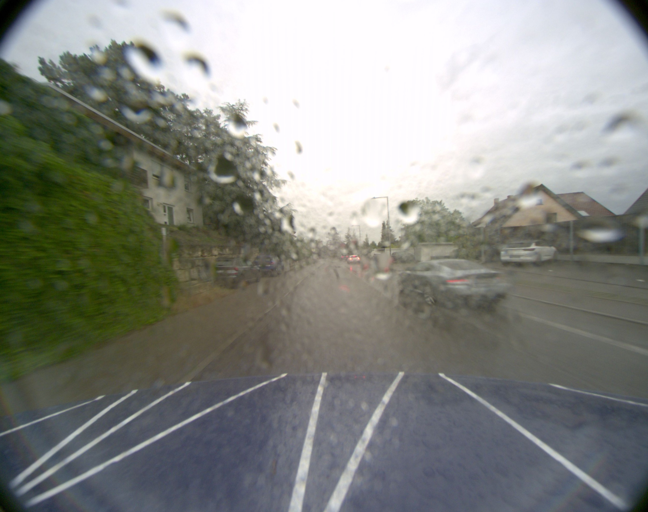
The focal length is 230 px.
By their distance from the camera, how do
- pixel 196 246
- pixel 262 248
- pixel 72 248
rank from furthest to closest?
1. pixel 262 248
2. pixel 196 246
3. pixel 72 248

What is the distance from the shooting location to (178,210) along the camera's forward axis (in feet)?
61.5

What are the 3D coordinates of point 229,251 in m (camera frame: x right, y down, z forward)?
(-6.60, -0.50, 15.66)

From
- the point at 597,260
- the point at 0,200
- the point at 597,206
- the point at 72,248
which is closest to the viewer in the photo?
the point at 0,200

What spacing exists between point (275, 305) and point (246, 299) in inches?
75.0

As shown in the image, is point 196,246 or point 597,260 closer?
point 196,246

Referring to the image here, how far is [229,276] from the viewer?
10.3m

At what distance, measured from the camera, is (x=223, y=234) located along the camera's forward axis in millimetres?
19310

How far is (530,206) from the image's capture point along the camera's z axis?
1106 inches

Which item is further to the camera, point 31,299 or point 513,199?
point 513,199

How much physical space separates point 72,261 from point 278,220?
17691 mm

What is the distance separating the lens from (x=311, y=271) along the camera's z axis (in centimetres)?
2468

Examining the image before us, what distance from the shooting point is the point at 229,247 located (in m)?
16.3

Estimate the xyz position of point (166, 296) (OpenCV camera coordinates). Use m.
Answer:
(-4.49, 1.07, 6.42)

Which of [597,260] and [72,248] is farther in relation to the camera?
[597,260]

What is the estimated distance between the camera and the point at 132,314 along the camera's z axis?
5.16 metres

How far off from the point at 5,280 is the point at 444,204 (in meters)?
51.9

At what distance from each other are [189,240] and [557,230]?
24.2 metres

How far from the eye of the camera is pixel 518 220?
28516 millimetres

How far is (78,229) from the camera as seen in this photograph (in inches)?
175

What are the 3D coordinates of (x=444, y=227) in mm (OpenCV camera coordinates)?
(16931, -4457, 32227)

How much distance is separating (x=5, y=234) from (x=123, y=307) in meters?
2.14

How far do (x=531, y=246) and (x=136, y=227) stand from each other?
61.6ft
